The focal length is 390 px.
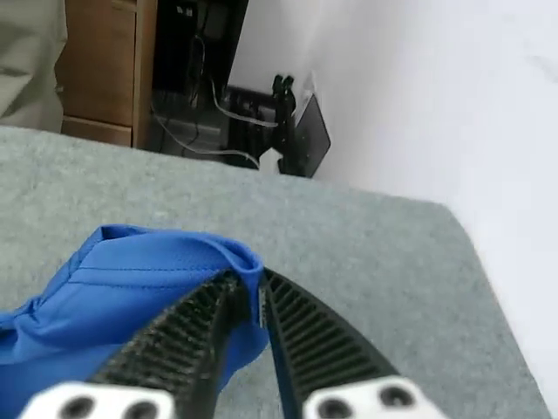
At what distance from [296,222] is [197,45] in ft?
3.759

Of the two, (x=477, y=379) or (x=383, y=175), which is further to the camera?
(x=383, y=175)

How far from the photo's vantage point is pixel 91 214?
45.6 cm

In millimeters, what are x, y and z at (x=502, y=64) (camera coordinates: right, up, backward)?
(344, 211, -598)

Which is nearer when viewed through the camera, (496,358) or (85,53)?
(496,358)

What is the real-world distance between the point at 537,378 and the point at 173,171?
537 millimetres

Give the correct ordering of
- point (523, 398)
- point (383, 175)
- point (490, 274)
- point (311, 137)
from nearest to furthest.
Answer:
point (523, 398)
point (490, 274)
point (383, 175)
point (311, 137)

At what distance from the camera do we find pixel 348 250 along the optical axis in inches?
20.21

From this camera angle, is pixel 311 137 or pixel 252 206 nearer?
pixel 252 206

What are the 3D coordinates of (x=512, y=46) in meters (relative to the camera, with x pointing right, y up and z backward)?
(0.350, 0.232, -0.583)

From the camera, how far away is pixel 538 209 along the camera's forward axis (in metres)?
0.524

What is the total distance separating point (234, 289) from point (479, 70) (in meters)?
0.667

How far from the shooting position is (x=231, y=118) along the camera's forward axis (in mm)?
1518

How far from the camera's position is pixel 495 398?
445mm

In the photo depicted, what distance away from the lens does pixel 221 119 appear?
156.7 centimetres

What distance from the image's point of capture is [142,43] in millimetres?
1031

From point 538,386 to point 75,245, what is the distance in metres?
0.572

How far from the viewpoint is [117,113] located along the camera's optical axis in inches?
46.18

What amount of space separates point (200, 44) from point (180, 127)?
308mm

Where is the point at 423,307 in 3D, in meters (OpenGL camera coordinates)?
(0.186, -0.128, -0.494)

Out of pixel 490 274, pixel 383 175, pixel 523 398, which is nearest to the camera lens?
pixel 523 398

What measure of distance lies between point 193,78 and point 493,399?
1427mm

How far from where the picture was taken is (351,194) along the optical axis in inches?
22.74
